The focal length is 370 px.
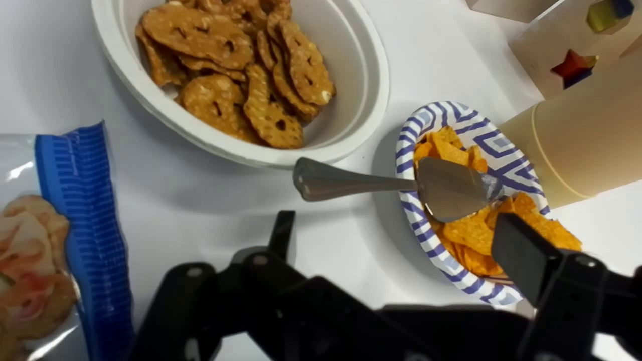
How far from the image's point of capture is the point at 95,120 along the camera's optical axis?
7.52 inches

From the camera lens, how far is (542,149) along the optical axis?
300 mm

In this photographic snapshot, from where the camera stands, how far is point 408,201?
225mm

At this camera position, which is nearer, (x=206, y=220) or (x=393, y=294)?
(x=206, y=220)

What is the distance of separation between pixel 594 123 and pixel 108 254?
32.1 centimetres

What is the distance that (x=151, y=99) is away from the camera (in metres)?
0.145

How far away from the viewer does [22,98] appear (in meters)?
0.179

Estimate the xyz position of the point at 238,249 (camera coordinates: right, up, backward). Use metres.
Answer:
(-0.046, -0.037, -0.201)

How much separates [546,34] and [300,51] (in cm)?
34.9

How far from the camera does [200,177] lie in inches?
8.13

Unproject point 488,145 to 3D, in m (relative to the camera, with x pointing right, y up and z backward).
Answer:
(0.138, 0.030, -0.307)

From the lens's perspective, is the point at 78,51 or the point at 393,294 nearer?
the point at 78,51

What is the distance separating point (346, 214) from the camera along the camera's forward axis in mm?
245

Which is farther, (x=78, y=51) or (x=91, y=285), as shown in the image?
(x=78, y=51)

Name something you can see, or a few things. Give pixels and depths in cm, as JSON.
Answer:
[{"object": "metal spatula", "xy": [446, 188], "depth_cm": 25.9}]

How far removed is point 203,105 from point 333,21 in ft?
0.355

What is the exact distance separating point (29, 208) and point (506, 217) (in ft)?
0.615

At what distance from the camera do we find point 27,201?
0.467 feet
